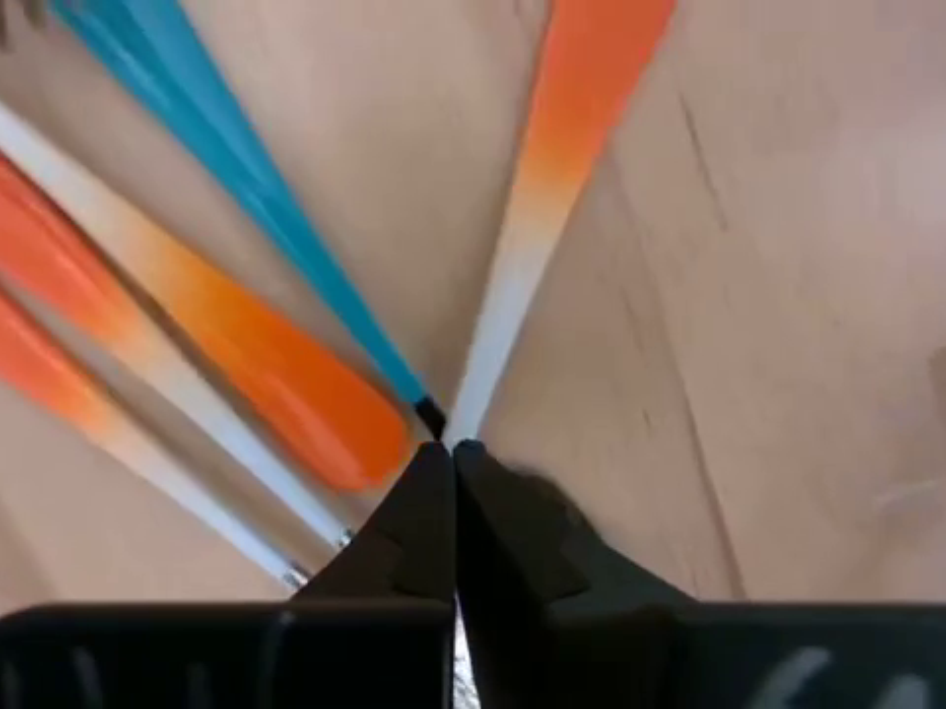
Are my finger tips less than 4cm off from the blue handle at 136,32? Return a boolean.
False
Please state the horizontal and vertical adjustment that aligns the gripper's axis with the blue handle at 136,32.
Left: 5.3cm and up: 6.9cm
